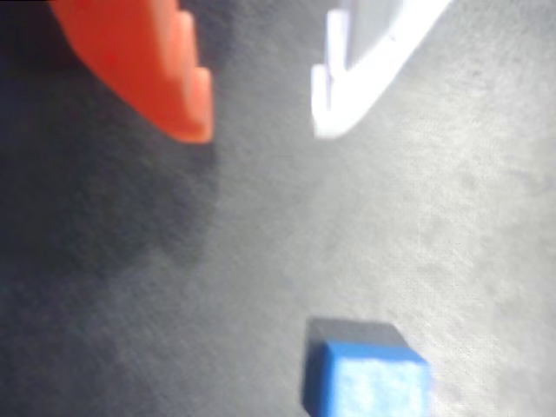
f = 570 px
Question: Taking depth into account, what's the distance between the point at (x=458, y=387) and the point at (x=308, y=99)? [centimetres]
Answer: 9.3 cm

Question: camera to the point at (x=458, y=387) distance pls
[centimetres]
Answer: 16.1 cm

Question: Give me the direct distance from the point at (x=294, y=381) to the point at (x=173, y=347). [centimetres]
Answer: 3.5 cm

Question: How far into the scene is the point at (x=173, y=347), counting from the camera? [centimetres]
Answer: 15.5 cm

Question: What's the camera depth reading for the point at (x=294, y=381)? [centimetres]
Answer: 15.8 cm

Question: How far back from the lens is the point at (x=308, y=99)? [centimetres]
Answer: 16.1 cm

